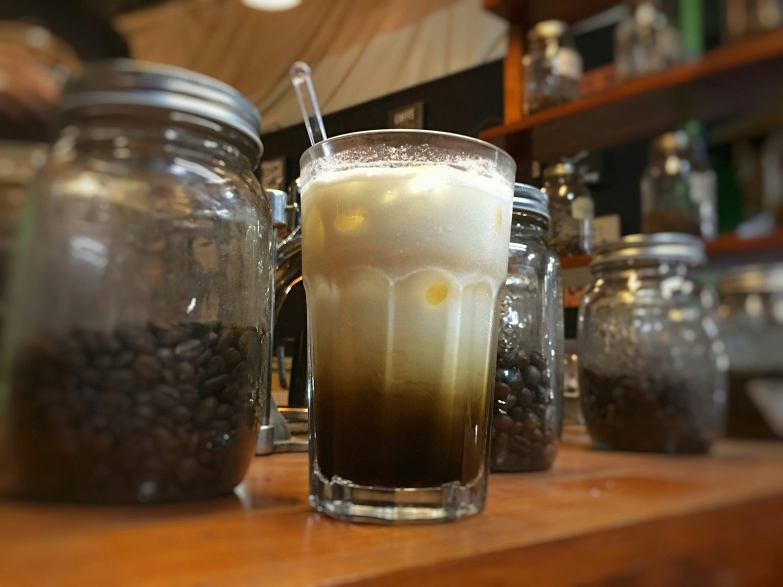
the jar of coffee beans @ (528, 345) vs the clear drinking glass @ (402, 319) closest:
The clear drinking glass.
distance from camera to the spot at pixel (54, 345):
34.4 cm.
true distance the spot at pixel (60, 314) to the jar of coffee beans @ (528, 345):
25.7 cm.
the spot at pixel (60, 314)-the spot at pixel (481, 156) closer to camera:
The spot at pixel (60, 314).
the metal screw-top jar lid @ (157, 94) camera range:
37.3 cm.
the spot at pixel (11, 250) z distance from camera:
32.6 cm.
